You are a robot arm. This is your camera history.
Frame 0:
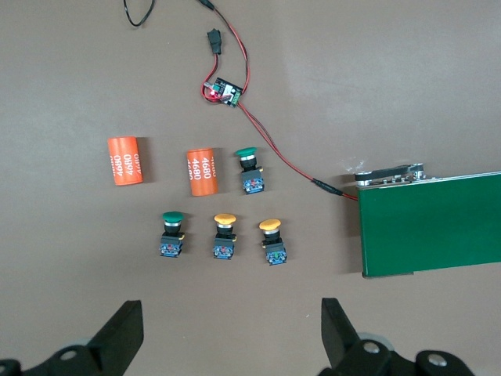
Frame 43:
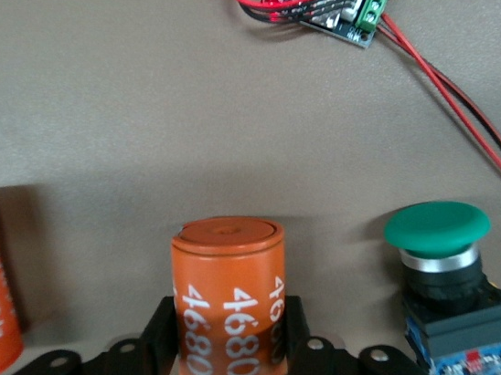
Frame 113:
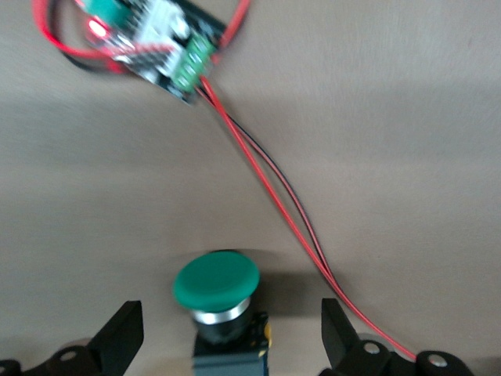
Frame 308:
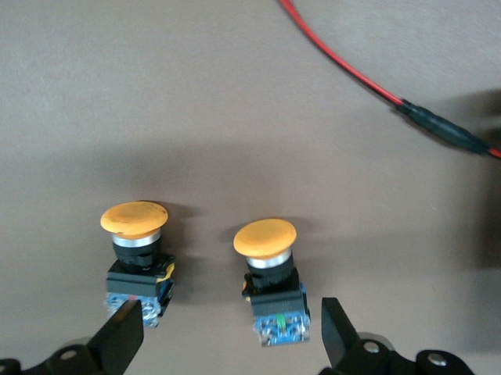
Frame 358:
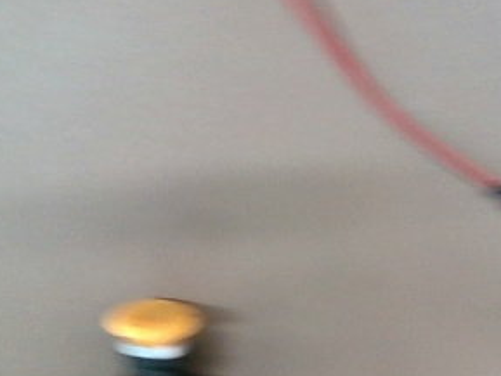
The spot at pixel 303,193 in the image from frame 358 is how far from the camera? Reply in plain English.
It's roughly 0.315 meters from the lens.
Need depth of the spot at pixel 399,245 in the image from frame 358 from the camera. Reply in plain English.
I'd say 0.307 meters.
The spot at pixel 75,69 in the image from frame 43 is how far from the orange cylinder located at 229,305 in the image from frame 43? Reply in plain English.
My estimate is 0.123 meters.
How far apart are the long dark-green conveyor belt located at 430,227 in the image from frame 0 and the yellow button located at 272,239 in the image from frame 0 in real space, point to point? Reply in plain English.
I'd say 0.260 meters.
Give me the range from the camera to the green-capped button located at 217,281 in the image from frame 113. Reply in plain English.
I'd estimate 0.136 meters.
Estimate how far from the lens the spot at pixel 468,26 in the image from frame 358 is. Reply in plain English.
The depth is 0.284 meters.
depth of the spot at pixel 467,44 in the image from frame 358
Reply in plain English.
Close to 0.285 meters.
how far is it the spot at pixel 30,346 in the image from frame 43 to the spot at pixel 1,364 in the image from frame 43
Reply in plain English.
It's about 0.026 meters.
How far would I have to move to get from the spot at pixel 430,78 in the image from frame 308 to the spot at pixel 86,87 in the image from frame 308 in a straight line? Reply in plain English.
About 0.204 meters apart.
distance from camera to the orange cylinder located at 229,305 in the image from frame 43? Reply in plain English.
About 0.126 meters from the camera.
